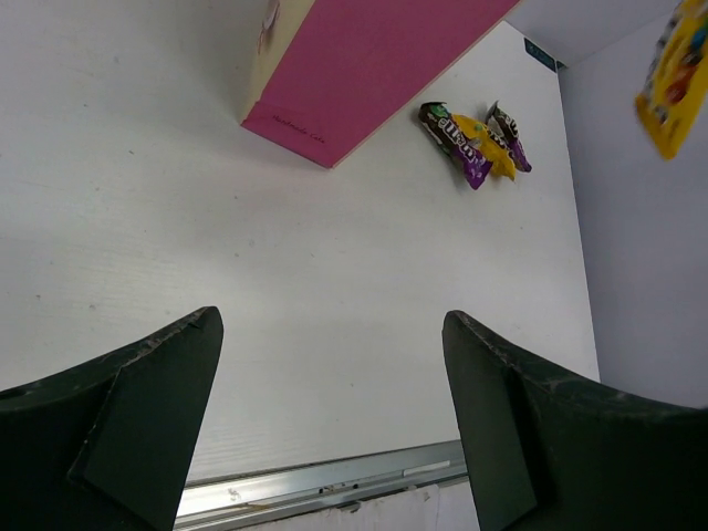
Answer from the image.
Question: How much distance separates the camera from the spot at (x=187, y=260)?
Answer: Around 37.1 cm.

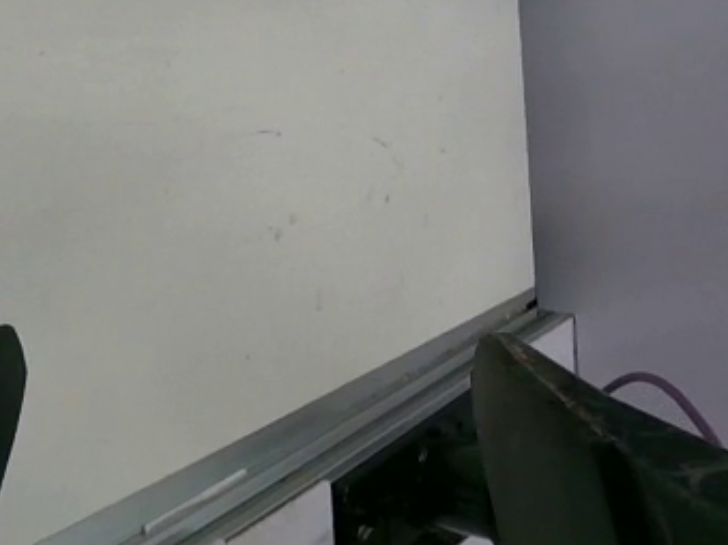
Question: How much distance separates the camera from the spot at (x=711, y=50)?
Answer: Around 69.6 cm.

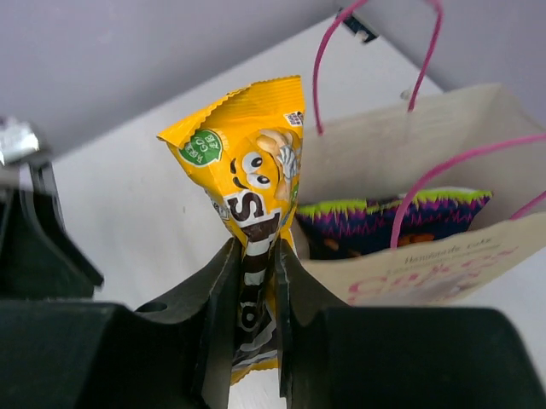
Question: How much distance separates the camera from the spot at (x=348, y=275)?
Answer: Around 24.3 cm.

